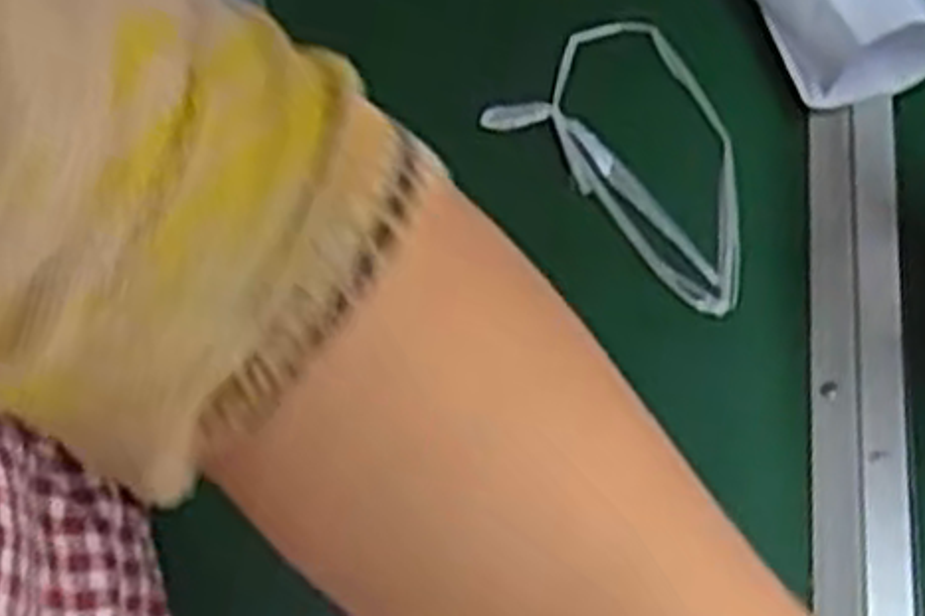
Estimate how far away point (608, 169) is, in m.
0.647
